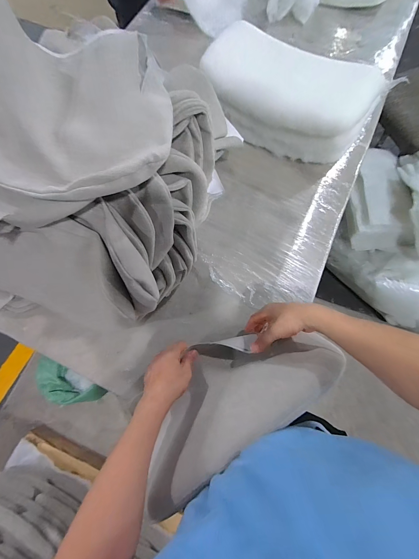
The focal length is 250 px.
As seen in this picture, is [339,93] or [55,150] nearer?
[55,150]

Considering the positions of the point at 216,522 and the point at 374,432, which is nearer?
the point at 216,522

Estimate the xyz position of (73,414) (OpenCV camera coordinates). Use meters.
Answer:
(-0.693, 0.686, 1.269)

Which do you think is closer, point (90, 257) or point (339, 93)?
point (90, 257)

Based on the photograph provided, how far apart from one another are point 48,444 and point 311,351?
1.32m

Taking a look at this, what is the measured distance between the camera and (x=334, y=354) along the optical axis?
459mm

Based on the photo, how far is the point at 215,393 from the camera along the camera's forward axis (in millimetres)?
475

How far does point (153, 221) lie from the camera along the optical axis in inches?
16.69

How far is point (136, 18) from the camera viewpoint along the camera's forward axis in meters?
1.00

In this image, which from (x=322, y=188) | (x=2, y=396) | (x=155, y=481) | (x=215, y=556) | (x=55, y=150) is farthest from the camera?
(x=2, y=396)

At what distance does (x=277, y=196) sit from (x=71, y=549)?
790 millimetres

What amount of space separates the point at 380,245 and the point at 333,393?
769 millimetres

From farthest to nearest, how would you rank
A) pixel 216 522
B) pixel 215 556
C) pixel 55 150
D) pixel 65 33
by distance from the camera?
pixel 65 33 → pixel 55 150 → pixel 216 522 → pixel 215 556

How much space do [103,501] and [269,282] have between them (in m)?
0.52

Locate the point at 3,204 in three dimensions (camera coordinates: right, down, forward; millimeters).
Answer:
(-269, -98, 326)

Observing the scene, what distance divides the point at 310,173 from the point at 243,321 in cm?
49.9

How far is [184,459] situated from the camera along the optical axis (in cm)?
40.3

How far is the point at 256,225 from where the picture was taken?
2.326ft

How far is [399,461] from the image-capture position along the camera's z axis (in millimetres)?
249

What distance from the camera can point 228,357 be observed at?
536 mm

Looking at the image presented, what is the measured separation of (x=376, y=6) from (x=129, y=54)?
1183 mm

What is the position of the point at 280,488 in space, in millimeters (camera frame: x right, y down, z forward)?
(74, 218, 261)

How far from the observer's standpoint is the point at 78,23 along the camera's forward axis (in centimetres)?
52.1
